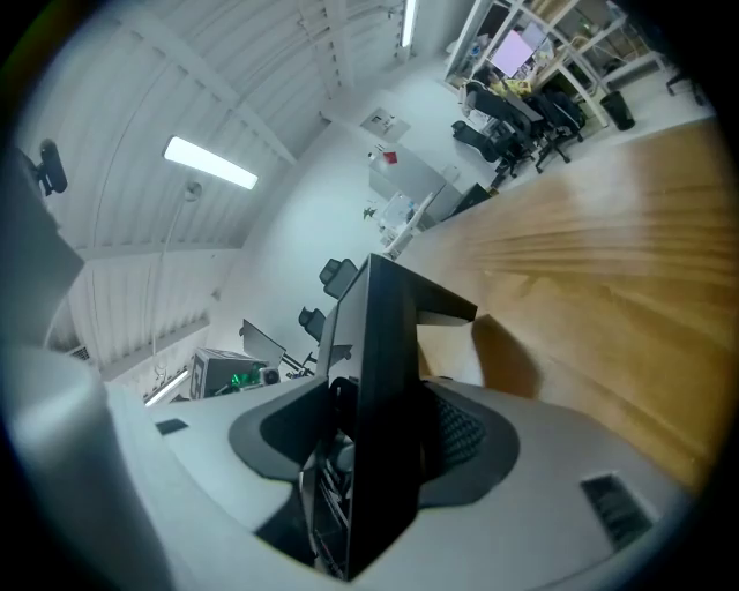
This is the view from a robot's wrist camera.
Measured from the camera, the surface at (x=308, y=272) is 245.1 centimetres away.
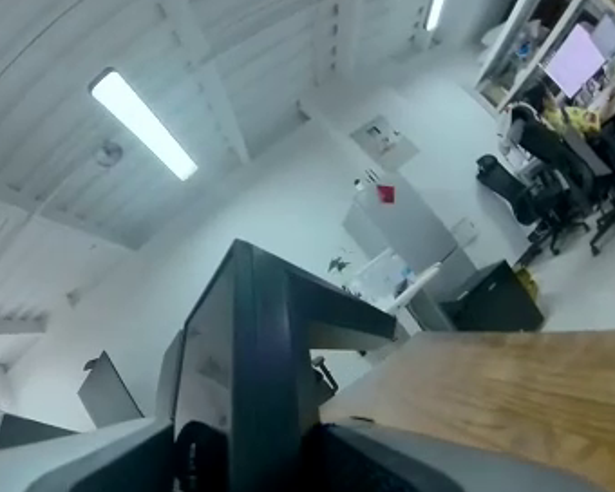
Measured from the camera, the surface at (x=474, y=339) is 55.1 centimetres away.
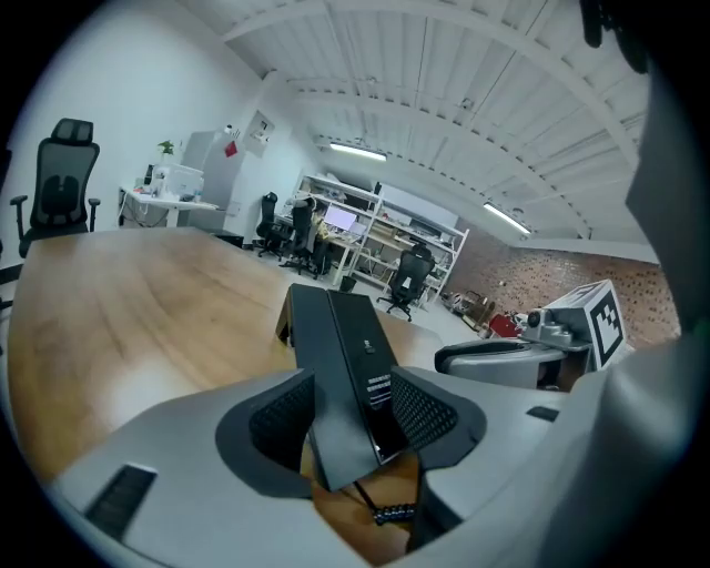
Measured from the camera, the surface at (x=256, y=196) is 232.2 centimetres away.
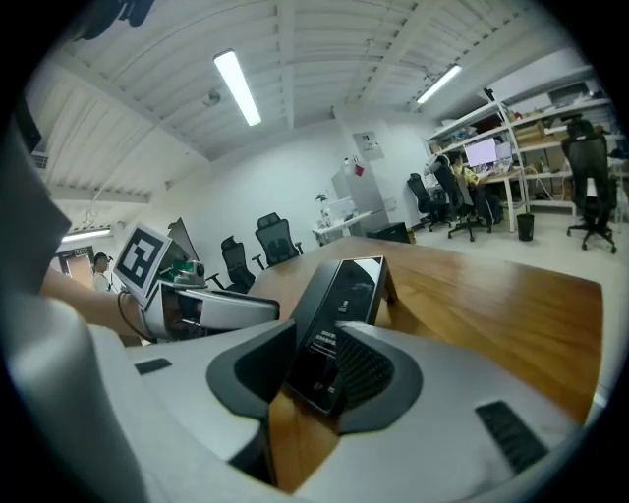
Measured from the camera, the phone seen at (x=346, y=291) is 18.2 centimetres away.
